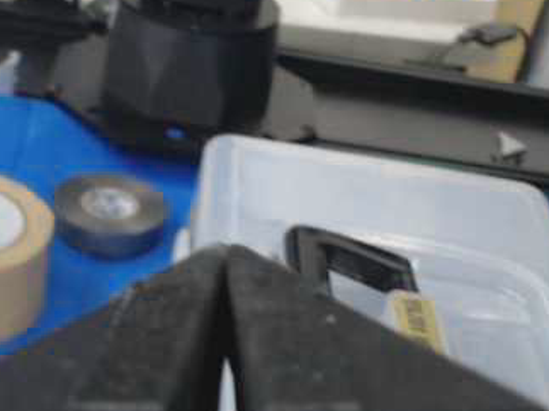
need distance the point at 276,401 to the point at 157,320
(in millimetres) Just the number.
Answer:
32
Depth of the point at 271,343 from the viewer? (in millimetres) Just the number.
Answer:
107
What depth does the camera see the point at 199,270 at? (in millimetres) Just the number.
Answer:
140
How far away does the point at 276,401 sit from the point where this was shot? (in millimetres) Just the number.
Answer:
86
